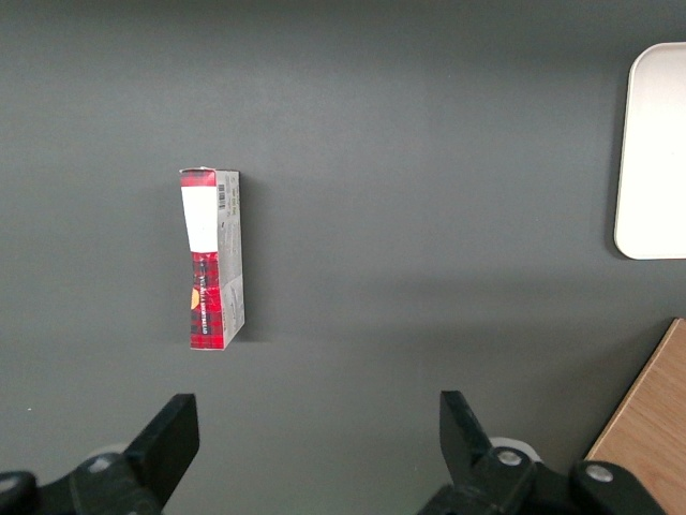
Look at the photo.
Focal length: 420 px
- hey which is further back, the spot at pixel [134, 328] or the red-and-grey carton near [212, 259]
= spot at pixel [134, 328]
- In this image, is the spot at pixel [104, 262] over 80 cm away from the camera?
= No
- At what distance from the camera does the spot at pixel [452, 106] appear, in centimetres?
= 51.2
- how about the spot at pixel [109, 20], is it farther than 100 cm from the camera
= No
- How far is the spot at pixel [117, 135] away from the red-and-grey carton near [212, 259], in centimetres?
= 21.8
